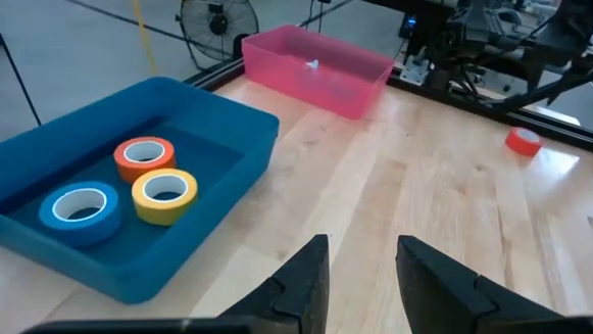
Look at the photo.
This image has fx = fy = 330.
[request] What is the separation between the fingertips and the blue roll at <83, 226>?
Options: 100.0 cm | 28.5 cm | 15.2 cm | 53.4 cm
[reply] 28.5 cm
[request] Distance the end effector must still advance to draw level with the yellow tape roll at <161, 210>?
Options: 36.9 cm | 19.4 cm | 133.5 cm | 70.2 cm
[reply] 19.4 cm
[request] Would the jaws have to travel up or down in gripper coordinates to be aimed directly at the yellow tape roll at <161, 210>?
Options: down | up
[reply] down
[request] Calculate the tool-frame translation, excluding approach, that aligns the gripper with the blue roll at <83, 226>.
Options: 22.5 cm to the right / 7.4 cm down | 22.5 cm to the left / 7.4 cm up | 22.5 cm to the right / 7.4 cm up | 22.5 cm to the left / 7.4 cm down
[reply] 22.5 cm to the left / 7.4 cm down
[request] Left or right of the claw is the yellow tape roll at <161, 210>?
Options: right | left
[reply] left
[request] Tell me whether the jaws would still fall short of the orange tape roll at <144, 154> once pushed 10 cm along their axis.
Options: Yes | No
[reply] Yes
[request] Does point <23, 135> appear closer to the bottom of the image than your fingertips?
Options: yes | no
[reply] no
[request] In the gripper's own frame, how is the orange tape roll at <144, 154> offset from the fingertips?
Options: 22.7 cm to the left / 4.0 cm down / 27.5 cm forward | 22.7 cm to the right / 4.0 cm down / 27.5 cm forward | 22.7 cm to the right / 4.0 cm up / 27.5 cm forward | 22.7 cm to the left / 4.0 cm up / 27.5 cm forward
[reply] 22.7 cm to the left / 4.0 cm down / 27.5 cm forward
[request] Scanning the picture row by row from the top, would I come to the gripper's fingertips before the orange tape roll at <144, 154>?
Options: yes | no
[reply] no
